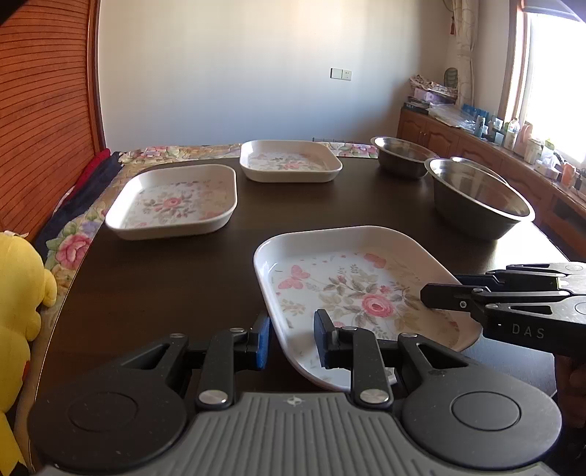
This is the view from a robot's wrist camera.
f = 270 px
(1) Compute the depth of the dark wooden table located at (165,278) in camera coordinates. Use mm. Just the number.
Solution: 204
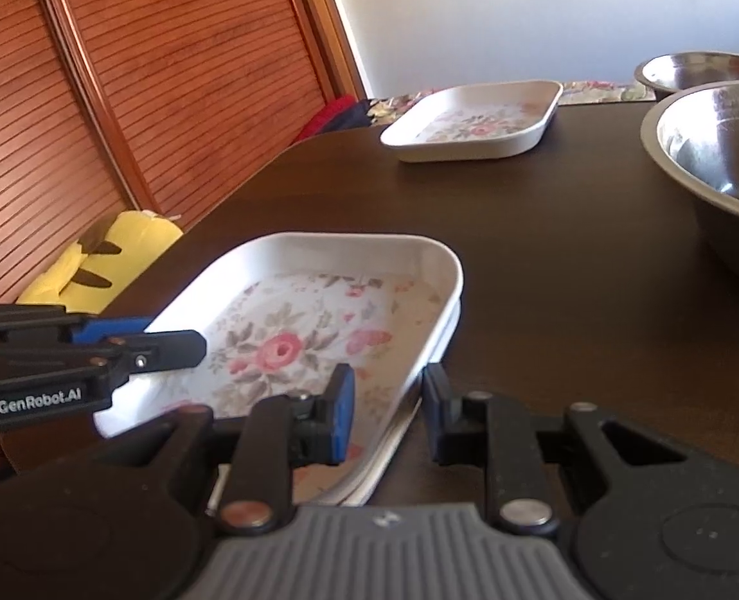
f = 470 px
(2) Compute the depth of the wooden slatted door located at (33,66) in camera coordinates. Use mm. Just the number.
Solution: 627
